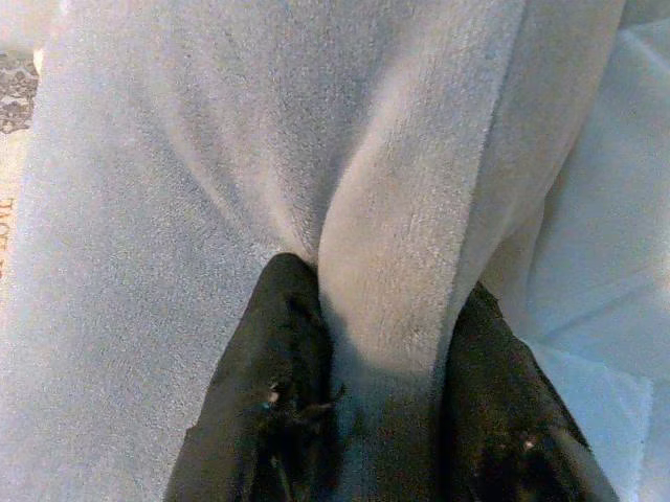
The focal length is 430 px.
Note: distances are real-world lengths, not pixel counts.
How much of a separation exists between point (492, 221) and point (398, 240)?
1.5 cm

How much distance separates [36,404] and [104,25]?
102mm

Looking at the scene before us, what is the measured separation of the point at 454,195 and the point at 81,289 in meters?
0.102

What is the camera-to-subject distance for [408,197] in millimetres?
64

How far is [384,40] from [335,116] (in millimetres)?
15

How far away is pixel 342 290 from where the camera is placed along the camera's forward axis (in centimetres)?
7.3

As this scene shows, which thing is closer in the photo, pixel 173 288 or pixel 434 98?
pixel 434 98

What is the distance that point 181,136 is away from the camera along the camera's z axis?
10.1 cm

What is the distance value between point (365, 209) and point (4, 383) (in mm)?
118

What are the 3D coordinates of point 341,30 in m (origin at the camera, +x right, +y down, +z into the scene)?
(0.001, -0.037, 0.072)

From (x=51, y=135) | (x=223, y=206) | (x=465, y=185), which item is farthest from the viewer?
(x=51, y=135)

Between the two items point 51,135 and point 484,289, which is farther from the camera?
point 51,135

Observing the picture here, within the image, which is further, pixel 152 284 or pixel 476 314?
pixel 152 284

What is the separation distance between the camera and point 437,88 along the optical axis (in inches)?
2.42

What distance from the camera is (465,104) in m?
0.060

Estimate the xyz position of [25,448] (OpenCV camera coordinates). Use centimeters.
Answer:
(-8.3, 5.3, 11.3)

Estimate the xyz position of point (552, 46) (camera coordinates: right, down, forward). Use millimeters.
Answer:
(32, -30, 62)

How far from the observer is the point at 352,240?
0.072 meters

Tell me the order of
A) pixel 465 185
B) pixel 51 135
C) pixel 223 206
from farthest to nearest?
pixel 51 135, pixel 223 206, pixel 465 185

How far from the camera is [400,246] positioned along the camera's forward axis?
0.065 meters

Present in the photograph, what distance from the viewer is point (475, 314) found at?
0.221 ft

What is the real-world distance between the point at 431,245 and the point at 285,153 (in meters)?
0.037

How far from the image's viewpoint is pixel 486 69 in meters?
0.059
